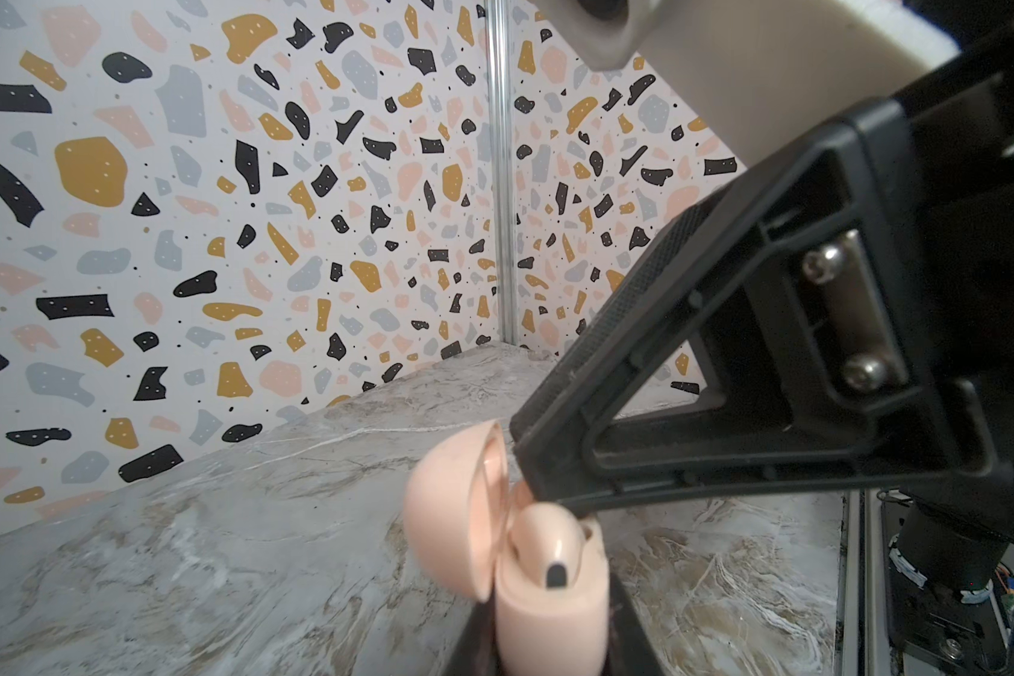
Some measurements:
- width of the seated earbud located at column 547, row 538: 1.3 cm
- dist the seated earbud located at column 547, row 538 to the pale pink charging case located at column 463, row 506: 1.6 cm
- camera depth of the seated earbud located at column 547, row 538: 7.1 cm
